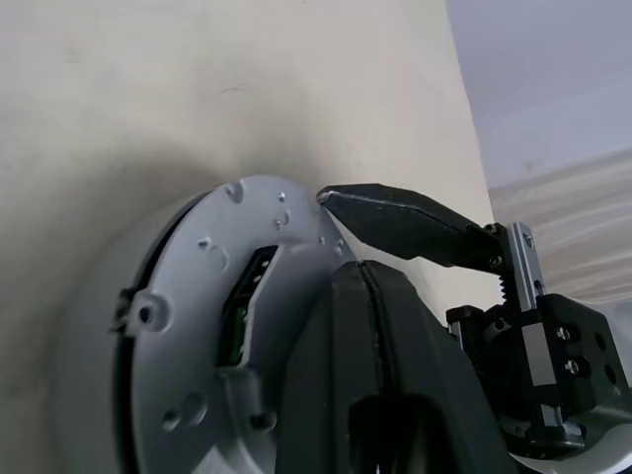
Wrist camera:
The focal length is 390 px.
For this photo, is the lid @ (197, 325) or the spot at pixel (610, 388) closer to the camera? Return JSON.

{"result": "lid @ (197, 325)"}

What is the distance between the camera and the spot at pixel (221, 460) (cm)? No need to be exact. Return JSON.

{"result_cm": 7}

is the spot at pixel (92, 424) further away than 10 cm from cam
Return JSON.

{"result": false}

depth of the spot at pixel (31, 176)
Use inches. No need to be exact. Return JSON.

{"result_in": 3}

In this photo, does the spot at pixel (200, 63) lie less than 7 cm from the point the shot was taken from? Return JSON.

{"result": false}

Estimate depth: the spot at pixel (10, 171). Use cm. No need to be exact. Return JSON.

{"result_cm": 8}

